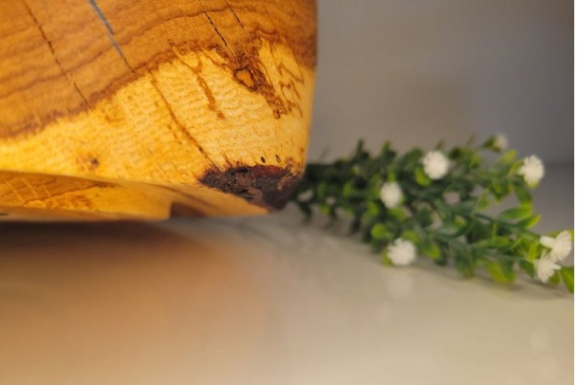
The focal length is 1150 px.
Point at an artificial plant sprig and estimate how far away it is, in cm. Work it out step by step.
Pixel: (441, 208)
Edges: (305, 175), (572, 240)
Size in pixels = sqrt((572 - 305)^2 + (240 - 175)^2) = 275 px
Actual size ≈ 13.0 cm
Depth = focal length * actual size / size in pixels = 1150 * 13.0 / 275 = 54.4 cm
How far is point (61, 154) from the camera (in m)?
0.358
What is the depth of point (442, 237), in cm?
52.4
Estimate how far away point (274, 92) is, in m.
0.414
